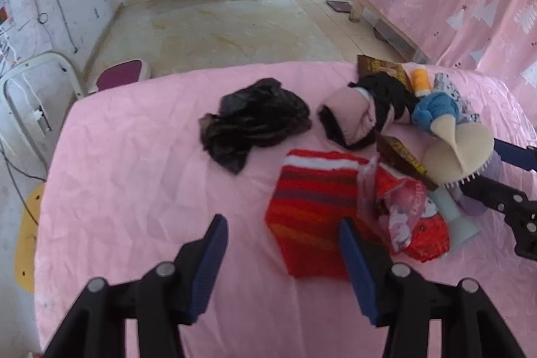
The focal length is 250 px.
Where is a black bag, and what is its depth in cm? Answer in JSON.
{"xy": [259, 115], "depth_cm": 14.0}
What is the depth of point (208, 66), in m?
1.35
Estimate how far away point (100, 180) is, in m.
0.14
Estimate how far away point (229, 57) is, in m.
1.41
